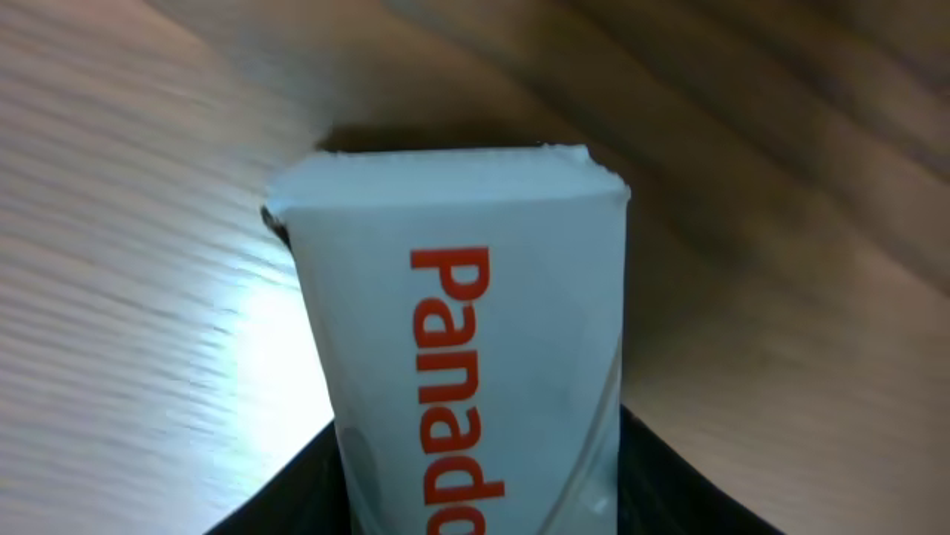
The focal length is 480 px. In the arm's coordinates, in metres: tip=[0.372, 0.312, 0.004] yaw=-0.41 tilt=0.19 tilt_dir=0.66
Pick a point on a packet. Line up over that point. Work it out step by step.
Packet: pixel (456, 244)
Going straight down, the gripper lands at: (469, 442)
Gap right in the image ≈ -0.004 m
Gap up in the image ≈ 0.044 m
Image right, in the arm's axes = (cos(yaw), sin(yaw)) = (cos(-0.41), sin(-0.41)) = (0.917, -0.399)
Image up, in the arm's axes = (-sin(yaw), cos(yaw)) = (0.399, 0.917)
Move = gap right * image right + gap up * image up = -0.004 * (0.917, -0.399) + 0.044 * (0.399, 0.917) = (0.014, 0.042) m
New position = tip + move = (0.372, 0.312) + (0.014, 0.042) = (0.386, 0.354) m
Distance to move = sqrt(0.014^2 + 0.042^2) = 0.044 m
Lined up before moving (within 0.02 m)? 0.044 >= 0.02, so no
